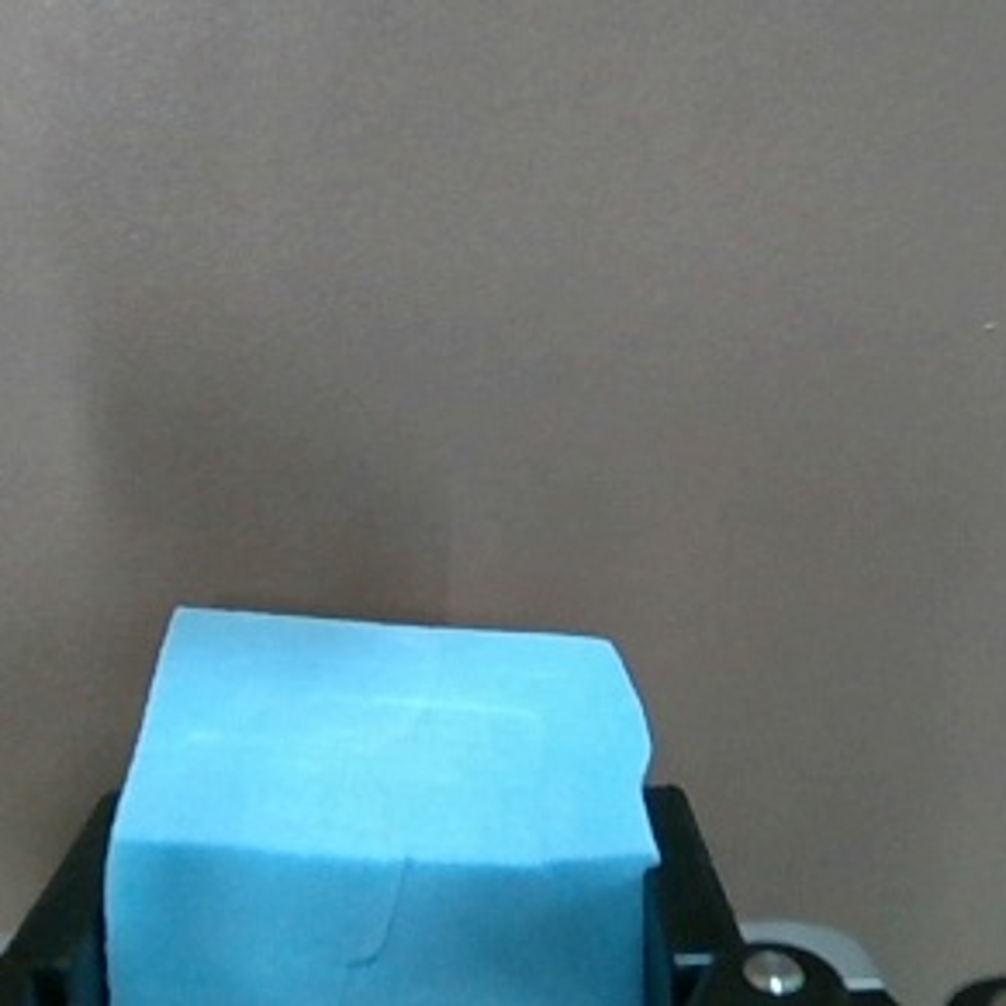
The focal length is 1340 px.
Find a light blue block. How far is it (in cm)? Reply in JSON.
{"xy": [378, 859], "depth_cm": 12.6}
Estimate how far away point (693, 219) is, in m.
0.20
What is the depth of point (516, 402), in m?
0.20
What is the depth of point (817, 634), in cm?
21.0
